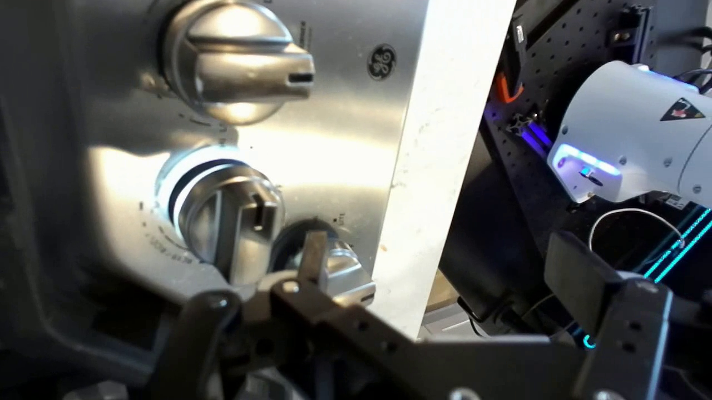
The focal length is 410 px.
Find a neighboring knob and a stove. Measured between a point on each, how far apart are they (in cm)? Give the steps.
Neighboring knob: at (239, 66), depth ≈ 12.1 cm
Stove: at (334, 116), depth ≈ 19.3 cm
Offset across the image ≈ 2.3 cm
Depth offset = 19.3 - 12.1 = 7.2 cm
Distance = √(offset across the image² + depth offset²) = √(2.3² + 7.2²) = 7.6 cm
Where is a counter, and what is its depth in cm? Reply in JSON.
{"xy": [428, 166], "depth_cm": 26.1}
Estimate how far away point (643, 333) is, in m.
0.089
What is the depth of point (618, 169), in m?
0.478
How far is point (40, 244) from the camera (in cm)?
15.5
